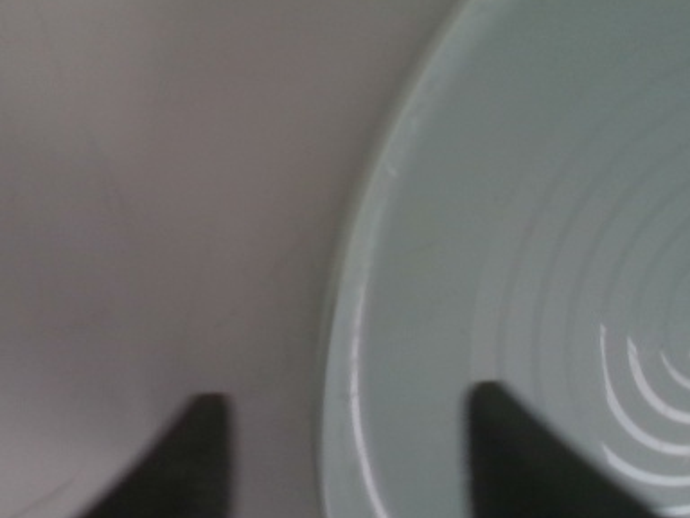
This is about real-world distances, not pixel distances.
* **distance the spot at x=590, y=401 to the spot at x=232, y=238:** 3 inches
* **range to the spot at x=685, y=481:** 6 inches
* **the spot at x=478, y=355 observed depth:** 5 inches
* **estimated 3D distance, the spot at x=685, y=481 to the spot at x=203, y=207:** 4 inches
* **3D distance between the spot at x=478, y=355 and the spot at x=247, y=63:** 2 inches
